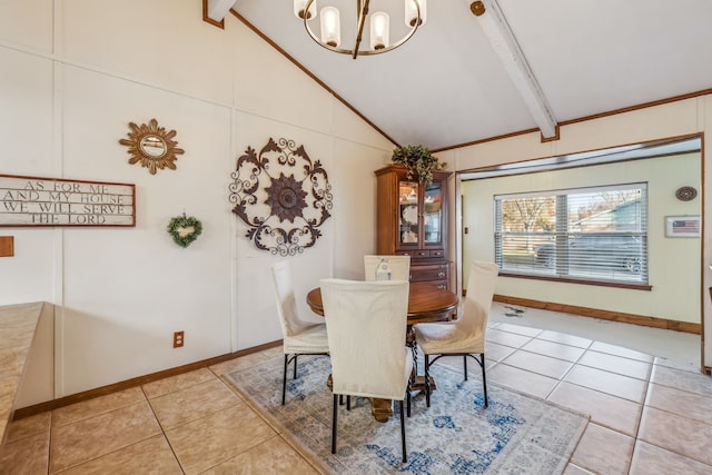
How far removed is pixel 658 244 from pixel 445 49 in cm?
362

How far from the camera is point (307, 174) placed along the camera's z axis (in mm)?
3357

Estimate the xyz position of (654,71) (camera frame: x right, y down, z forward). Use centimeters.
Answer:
(236, -131, 249)

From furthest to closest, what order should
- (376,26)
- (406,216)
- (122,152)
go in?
1. (406,216)
2. (122,152)
3. (376,26)

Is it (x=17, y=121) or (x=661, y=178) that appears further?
(x=661, y=178)

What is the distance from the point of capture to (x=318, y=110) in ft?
11.4

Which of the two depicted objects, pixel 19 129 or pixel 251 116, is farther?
pixel 251 116

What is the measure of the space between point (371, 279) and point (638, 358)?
102 inches

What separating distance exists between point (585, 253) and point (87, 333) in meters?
5.66

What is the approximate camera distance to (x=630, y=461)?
1647 millimetres

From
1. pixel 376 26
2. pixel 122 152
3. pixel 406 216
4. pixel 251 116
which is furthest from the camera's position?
pixel 406 216

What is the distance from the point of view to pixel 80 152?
2188 mm

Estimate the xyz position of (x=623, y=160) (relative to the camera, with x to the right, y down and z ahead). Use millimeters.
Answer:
(3470, -996, 4090)

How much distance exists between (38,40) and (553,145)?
433cm

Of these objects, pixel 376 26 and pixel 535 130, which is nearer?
pixel 376 26

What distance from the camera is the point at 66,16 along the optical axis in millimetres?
2145

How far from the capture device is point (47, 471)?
1.59m

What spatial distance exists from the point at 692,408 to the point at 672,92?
244 centimetres

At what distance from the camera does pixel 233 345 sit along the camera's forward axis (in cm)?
292

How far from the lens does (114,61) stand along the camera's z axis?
7.57ft

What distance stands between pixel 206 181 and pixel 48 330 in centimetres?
147

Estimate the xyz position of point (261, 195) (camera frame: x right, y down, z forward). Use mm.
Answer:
(-907, -408, 3043)

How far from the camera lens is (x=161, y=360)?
2553mm
